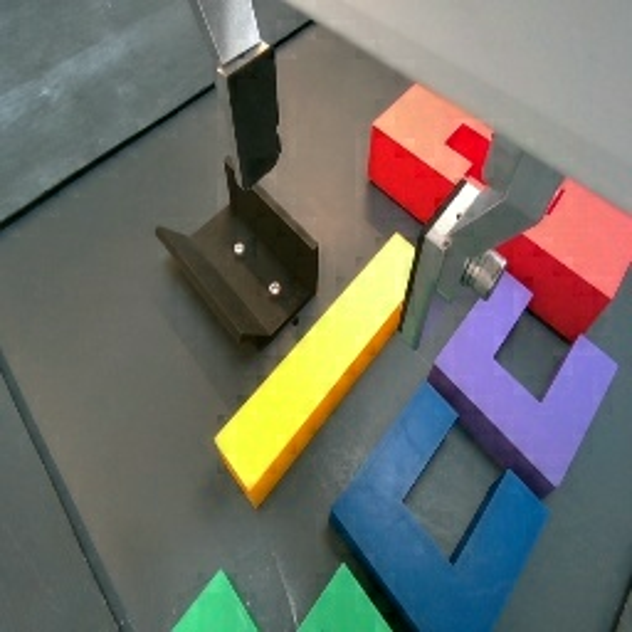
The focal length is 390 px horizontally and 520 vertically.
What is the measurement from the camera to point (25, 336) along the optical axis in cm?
33.5

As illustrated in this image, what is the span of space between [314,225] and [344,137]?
0.372 feet

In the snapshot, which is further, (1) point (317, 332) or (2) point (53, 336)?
(2) point (53, 336)

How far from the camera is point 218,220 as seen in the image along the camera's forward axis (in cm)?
38.5

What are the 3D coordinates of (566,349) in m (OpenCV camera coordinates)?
(0.222, 0.022, 0.328)

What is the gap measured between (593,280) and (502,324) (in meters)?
0.07

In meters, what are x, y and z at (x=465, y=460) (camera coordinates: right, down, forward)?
(0.118, 0.082, 0.288)

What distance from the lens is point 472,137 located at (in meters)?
0.38

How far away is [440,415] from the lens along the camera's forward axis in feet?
0.89

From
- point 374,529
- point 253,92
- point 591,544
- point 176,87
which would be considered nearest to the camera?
point 253,92

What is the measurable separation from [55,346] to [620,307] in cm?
50.4

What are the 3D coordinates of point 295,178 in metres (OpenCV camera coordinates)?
(-0.015, -0.112, 0.421)

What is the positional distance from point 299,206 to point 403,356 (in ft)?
0.53

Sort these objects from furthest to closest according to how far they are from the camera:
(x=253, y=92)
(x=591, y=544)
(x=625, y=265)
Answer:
1. (x=625, y=265)
2. (x=591, y=544)
3. (x=253, y=92)

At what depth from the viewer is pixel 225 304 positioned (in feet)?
1.02

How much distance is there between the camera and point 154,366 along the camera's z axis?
0.32 meters

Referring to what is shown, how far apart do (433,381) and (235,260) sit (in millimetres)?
193

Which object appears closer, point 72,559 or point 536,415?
point 72,559

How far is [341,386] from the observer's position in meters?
0.29

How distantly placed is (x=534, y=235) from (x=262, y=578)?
286 mm

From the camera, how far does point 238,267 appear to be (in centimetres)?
35.9

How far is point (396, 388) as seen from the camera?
1.029 ft

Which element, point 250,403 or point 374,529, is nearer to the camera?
point 374,529
